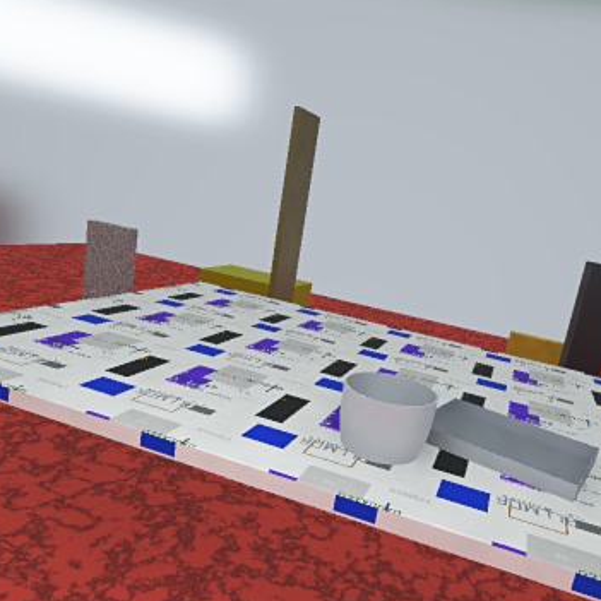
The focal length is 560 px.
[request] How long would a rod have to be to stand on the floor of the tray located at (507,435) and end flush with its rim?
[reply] Approx. 1.0in
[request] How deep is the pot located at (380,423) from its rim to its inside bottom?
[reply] Approx. 3.6in
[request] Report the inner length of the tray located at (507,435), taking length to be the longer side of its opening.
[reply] Approx. 10.1in
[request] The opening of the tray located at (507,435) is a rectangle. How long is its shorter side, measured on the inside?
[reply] Approx. 7.2in
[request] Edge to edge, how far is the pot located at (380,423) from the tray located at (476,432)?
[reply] Approx. 0.3in
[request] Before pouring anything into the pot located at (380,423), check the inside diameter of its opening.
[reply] Approx. 5.4in
